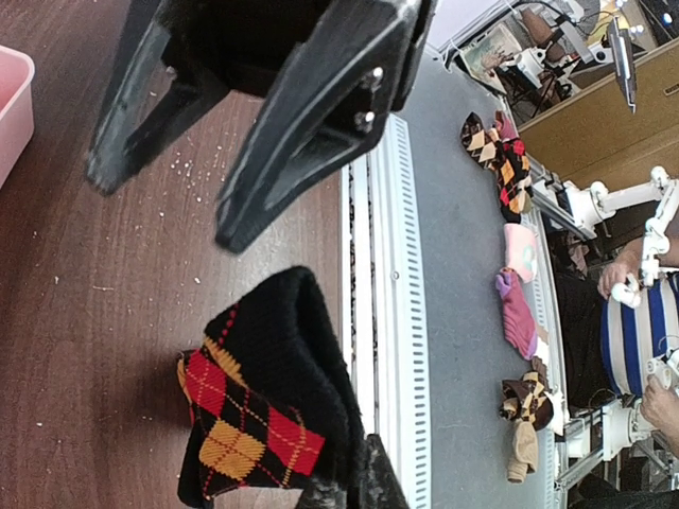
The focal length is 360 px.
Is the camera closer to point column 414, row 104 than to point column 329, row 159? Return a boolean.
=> False
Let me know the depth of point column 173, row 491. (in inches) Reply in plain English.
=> Point column 173, row 491 sits about 9.4 inches away.
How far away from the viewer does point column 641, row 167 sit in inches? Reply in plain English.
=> 72.4 inches or so.
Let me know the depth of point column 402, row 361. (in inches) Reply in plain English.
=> Maybe 16.3 inches.
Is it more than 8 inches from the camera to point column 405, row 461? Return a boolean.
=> True
